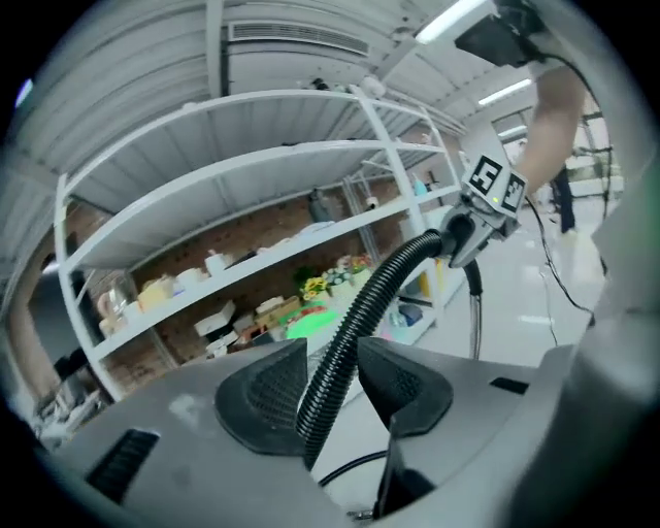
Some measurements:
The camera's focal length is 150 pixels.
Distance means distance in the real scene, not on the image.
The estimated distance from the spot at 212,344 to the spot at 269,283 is 22.7 in.
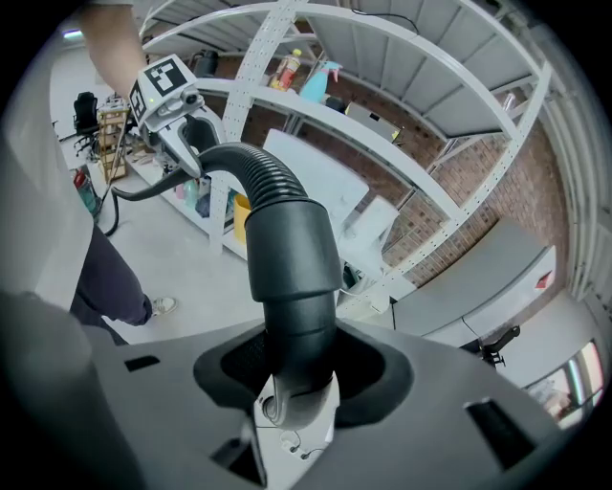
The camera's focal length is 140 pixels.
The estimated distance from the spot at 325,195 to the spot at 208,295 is 33.7 in.
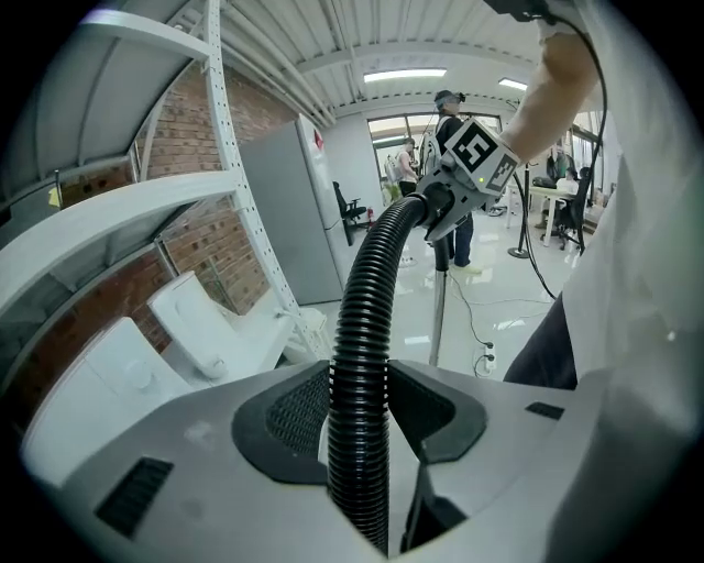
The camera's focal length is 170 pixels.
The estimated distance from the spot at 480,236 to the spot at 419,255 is 43.6 in.
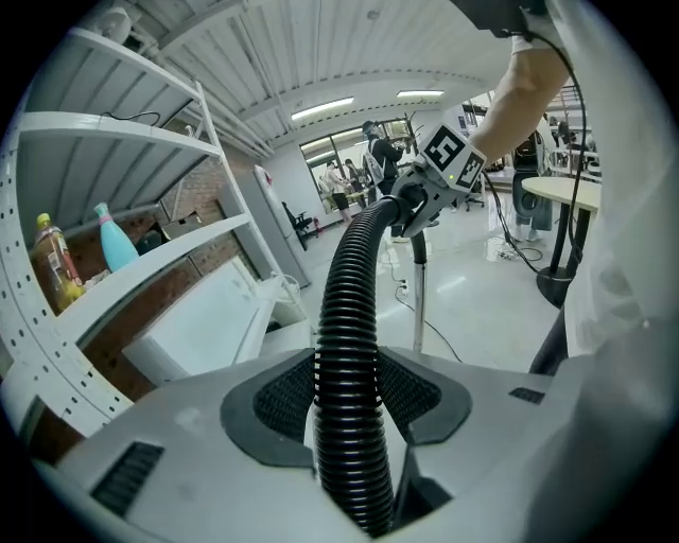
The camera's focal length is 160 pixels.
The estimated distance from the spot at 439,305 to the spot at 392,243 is 52.8 in.
